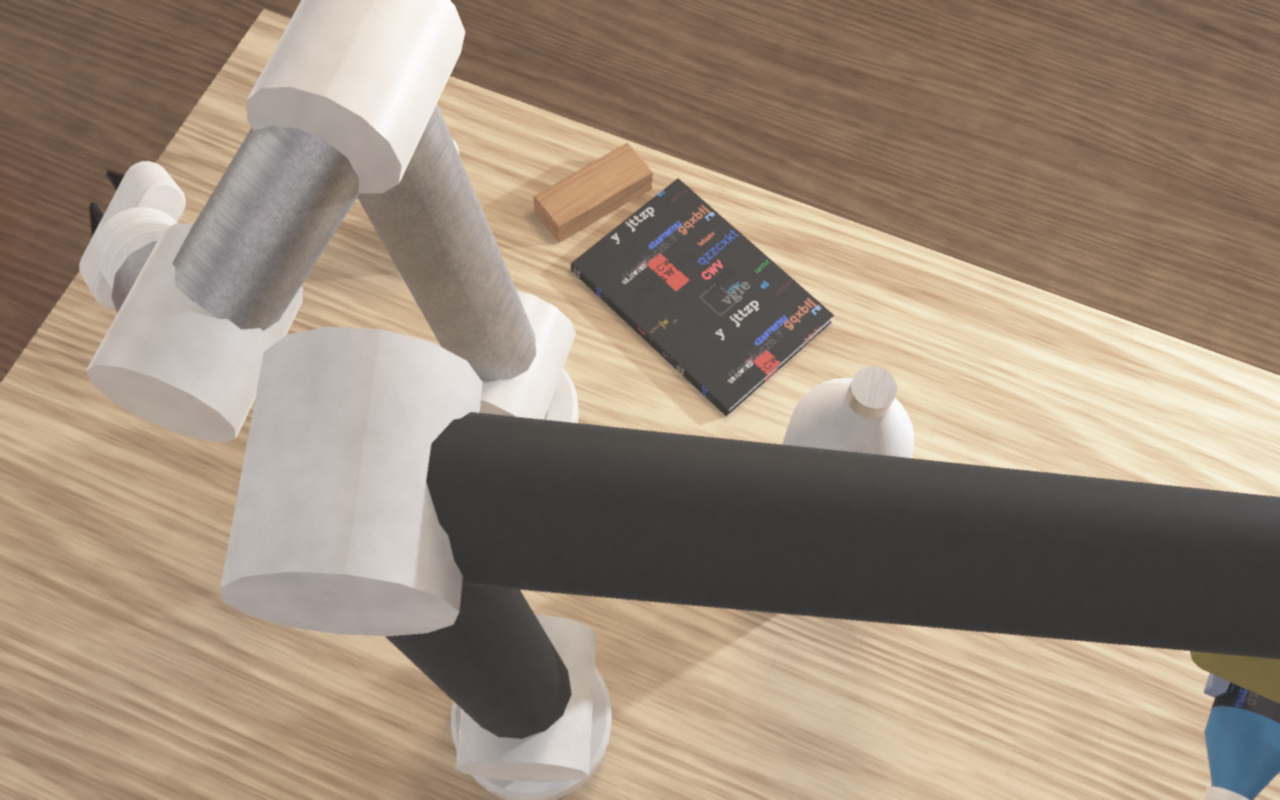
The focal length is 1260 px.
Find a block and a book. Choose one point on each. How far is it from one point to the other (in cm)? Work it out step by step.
Block: at (593, 192), depth ~ 120.3 cm
Book: at (702, 295), depth ~ 117.9 cm
Gap across the image ~ 14.3 cm
Depth gap = 120.3 - 117.9 = 2.4 cm
Total distance = sqrt(gap across the image**2 + depth gap**2) = sqrt(14.3**2 + 2.4**2) = 14.5 cm
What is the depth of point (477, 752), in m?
0.89
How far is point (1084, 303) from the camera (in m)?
2.05
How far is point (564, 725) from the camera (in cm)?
89.5
